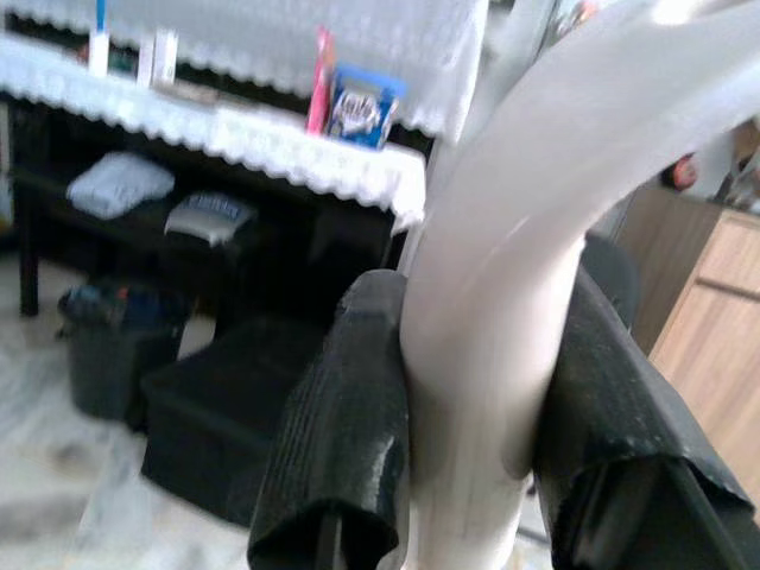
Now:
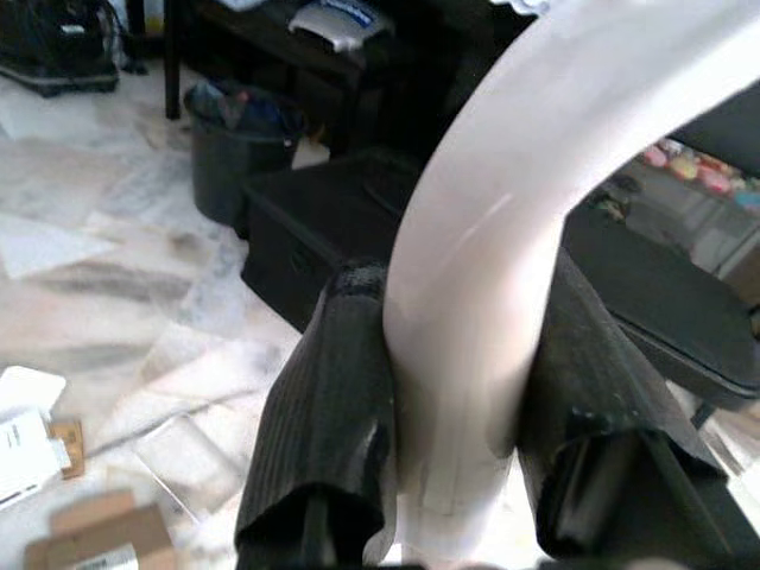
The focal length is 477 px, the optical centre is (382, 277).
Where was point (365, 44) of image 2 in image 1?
[236, 234]
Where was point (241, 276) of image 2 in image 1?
[143, 473]
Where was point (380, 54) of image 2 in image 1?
[251, 239]
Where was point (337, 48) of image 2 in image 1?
[213, 242]
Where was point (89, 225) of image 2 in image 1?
out of view
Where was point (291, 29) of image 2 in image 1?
[167, 231]
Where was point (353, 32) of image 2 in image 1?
[225, 225]
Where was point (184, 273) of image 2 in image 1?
[76, 491]
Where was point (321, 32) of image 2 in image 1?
[196, 230]
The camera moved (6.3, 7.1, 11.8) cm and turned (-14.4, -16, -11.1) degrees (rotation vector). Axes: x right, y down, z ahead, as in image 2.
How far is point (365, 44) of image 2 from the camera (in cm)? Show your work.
In image 1: (236, 234)
Lens distortion: small
With the camera's turn undone = (236, 234) rotated by (14.4, 16, 11.1) degrees = (392, 97)
Disparity in y = 97 − 44 = 53 px
Pixels from centre = 97 − 277 = -180 px
Depth = (focal length × move down − pixels from centre × move ahead) / disparity = (477 × 7.1 − (-180) × 11.8) / 53 = (3386.7 − (-2124)) / 53 = 5510.7 / 53 = 104.0 cm
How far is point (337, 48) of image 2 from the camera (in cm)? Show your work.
In image 1: (213, 242)
Lens distortion: small
With the camera's turn undone = (213, 242) rotated by (14.4, 16, 11.1) degrees = (369, 102)
Disparity in y = 102 − 48 = 54 px
Pixels from centre = 102 − 277 = -175 px
Depth = (focal length × move down − pixels from centre × move ahead) / disparity = (477 × 7.1 − (-175) × 11.8) / 54 = (3386.7 − (-2065)) / 54 = 5451.7 / 54 = 101.0 cm
